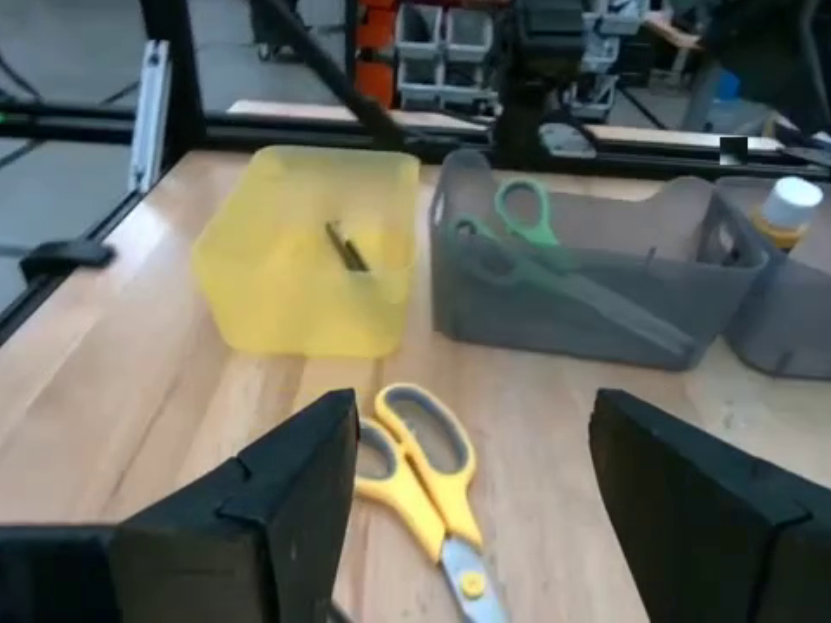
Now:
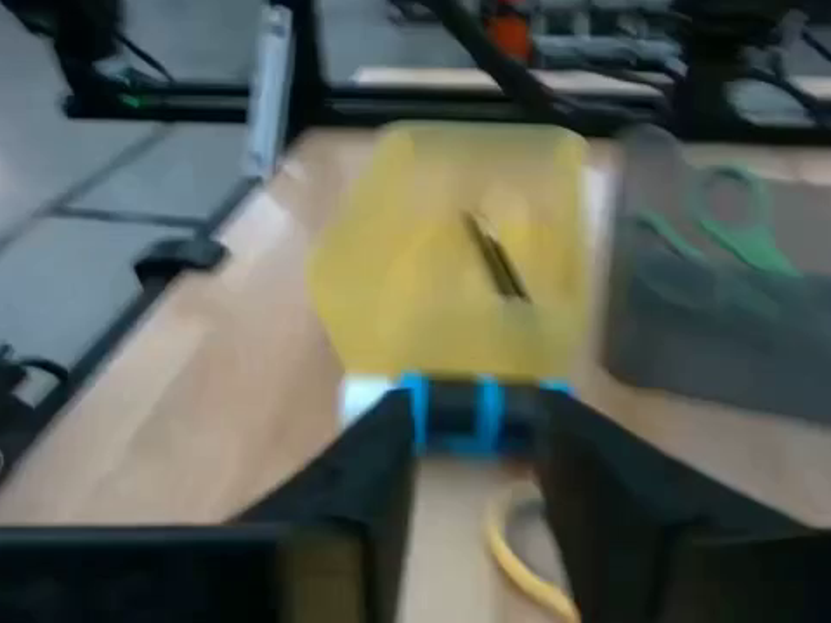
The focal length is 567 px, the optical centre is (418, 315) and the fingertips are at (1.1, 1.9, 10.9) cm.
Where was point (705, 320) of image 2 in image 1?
[505, 291]
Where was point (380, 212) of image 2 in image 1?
[255, 218]
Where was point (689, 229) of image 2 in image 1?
[497, 228]
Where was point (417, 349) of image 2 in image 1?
[289, 319]
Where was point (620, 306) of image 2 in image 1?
[446, 285]
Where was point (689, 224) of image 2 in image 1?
[497, 224]
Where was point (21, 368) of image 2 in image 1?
out of view
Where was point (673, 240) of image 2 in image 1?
[486, 236]
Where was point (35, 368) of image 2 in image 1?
out of view
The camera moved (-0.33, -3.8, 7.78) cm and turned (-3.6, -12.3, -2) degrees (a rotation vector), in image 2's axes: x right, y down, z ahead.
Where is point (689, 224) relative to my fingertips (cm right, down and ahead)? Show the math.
Same point in image 1: (497, 224)
Lens distortion: small
With the camera's turn undone = (497, 224) rotated by (3.6, 12.3, 2) degrees = (633, 186)
Shift in x = 633 - 689 = -56 px
Pixels from centre = 633 - 418 = 215 px
Depth = (focal length · move right - pixels from centre · move ahead) / shift = (567 · (-0.33) - 215 · 7.78) / (-56) = (-187.11 - 1672.7) / (-56) = -1859.81 / (-56) = 33.2 cm
Right of the camera = (x - centre x) · depth / focal length = (689 - 418) · 33.2 / 567 = 15.9 cm
Down from the camera = (y - centre y) · depth / focal length = (224 - 315) · 33.2 / 567 = -5.3 cm
From the fingertips = (right, down, depth) - fingertips = (15.9, -5.3, 33.2) - (1.1, 1.9, 10.9) = (14.8, -7.2, 22.3) cm
Between the fingers? no
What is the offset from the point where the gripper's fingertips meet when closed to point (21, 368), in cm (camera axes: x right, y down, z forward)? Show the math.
Same point in image 1: out of view, so can't triangulate
Depth ≈ 27.2 cm
Right of the camera ≈ -19.3 cm
Down from the camera ≈ 2.6 cm
From the fingertips = (right, down, depth) - fingertips = (-19.3, 2.6, 27.2) - (1.1, 1.9, 10.9) = (-20.4, 0.7, 16.3) cm
Between the fingers? no
